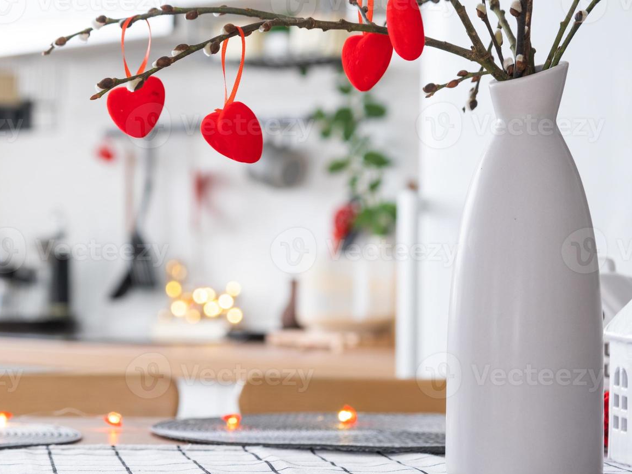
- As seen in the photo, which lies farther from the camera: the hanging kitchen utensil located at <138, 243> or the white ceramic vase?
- Checking the hanging kitchen utensil located at <138, 243> against the white ceramic vase, the farther from the camera turns out to be the hanging kitchen utensil.
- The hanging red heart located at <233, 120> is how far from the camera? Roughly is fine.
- The hanging red heart located at <233, 120> appears at a camera distance of 1.1 m.
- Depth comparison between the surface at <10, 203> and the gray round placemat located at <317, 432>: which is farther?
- Of the two, the surface at <10, 203> and the gray round placemat located at <317, 432>, the farther is the surface at <10, 203>.
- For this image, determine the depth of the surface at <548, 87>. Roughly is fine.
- The z-distance from the camera to the surface at <548, 87> is 1.1 m.
